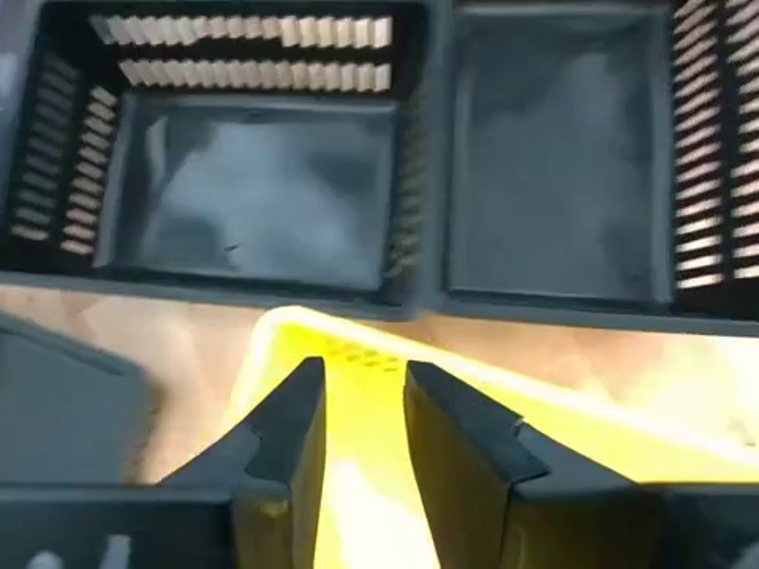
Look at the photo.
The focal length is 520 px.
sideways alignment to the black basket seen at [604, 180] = 10.3 centimetres to the right
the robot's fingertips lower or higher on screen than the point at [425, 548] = higher
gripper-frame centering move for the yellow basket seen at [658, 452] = 11.2 centimetres to the right and 6.7 centimetres down
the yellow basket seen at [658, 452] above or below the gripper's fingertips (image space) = below
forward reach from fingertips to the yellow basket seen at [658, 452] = 5.8 centimetres
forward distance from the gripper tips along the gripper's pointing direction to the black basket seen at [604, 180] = 11.4 centimetres
